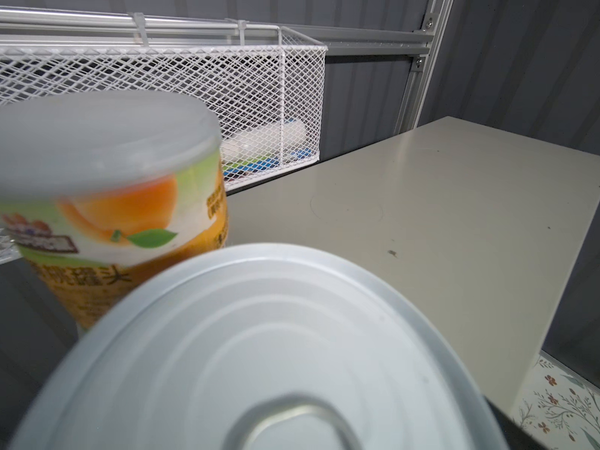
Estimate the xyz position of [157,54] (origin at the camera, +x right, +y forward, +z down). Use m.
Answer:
(-0.085, 0.148, -0.094)

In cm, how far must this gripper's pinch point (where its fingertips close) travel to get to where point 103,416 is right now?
5.7

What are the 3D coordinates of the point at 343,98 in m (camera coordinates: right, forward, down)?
(0.077, 0.449, -0.209)

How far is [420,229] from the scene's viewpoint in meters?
0.198

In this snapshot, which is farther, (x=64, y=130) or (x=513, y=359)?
(x=513, y=359)

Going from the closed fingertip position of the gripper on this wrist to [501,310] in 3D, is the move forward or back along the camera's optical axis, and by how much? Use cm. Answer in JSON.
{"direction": "forward", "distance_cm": 5.0}

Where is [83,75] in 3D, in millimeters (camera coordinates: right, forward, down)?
(-120, 137, -77)

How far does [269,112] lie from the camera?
0.226 meters

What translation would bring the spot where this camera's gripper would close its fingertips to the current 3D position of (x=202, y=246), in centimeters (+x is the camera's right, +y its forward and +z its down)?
(-3.7, 0.9, -4.3)

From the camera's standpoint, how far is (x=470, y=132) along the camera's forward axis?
377mm

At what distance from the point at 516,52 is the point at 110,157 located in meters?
0.601

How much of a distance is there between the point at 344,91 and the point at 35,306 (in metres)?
0.514

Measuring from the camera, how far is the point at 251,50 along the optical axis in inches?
7.08

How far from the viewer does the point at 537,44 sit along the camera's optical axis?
408mm

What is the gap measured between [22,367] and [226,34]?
44.3cm

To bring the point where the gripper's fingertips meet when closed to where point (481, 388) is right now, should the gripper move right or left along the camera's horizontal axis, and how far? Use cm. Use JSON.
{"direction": "right", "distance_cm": 8.3}

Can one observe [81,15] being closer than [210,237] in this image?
No

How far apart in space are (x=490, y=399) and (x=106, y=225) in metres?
0.160

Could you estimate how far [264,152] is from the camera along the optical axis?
25.1cm

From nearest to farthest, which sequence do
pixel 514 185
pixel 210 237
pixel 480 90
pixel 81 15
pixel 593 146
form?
pixel 210 237 → pixel 81 15 → pixel 514 185 → pixel 593 146 → pixel 480 90

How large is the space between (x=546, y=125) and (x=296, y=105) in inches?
18.13

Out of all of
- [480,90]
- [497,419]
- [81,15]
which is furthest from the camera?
[480,90]

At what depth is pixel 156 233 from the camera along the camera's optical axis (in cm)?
8.4

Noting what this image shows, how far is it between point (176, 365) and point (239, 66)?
182mm

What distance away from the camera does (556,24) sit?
0.386 m

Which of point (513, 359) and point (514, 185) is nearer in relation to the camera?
point (513, 359)

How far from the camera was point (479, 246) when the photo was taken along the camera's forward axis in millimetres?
186
